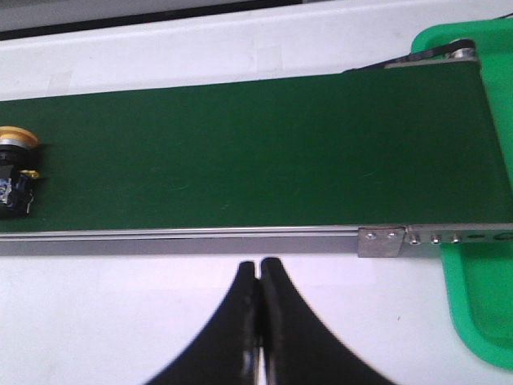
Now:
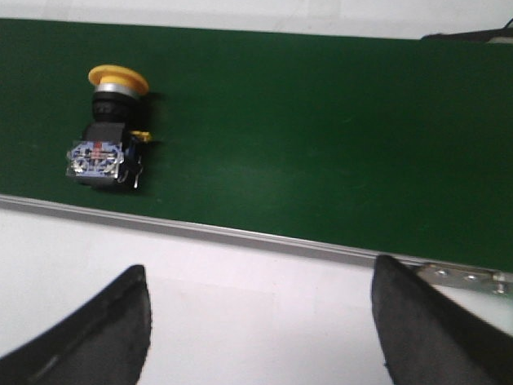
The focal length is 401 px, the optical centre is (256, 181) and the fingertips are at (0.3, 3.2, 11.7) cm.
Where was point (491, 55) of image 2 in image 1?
[383, 76]
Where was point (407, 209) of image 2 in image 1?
[338, 192]
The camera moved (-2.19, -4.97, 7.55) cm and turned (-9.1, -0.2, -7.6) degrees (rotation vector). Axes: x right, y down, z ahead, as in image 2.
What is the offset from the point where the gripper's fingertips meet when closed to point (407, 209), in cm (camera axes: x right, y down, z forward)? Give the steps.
Same point in image 1: (338, 192)
Lens distortion: small
Without the rotation = (338, 192) rotated by (9.1, 0.2, 7.6) degrees = (342, 139)
Shift in y = 139 - 209 = -70 px
Pixels from centre = 139 - 181 = -42 px
Depth = (focal length * move down - pixels from centre * move ahead) / shift = (401 * (-4.97) - (-42) * 7.55) / (-70) = (-1992.97 - (-317.1)) / (-70) = -1675.87 / (-70) = 23.9 cm
Right of the camera = (x - centre x) * depth / focal length = (407 - 256) * 23.9 / 401 = 9.0 cm
Down from the camera = (y - centre y) * depth / focal length = (209 - 181) * 23.9 / 401 = 1.7 cm
Offset = (right, down, depth) - fingertips = (9.0, 1.7, 23.9) - (0.3, 3.2, 11.7) = (8.7, -1.5, 12.2) cm
If I closed now, would that point be between the fingertips? no
